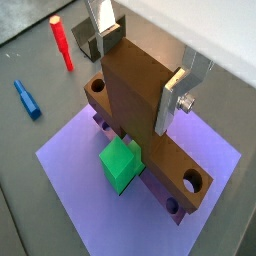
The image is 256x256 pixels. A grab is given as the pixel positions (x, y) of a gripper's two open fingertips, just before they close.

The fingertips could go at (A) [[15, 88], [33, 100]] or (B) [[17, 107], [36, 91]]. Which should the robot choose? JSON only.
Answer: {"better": "B", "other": "too_narrow"}

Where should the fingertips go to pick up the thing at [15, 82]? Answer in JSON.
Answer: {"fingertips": [[18, 106], [36, 93]]}

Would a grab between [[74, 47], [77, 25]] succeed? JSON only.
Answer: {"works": false, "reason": "misses"}

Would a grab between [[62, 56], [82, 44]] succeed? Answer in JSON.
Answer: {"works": false, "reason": "misses"}

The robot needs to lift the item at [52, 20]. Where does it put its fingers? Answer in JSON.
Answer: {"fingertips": [[50, 41], [69, 34]]}

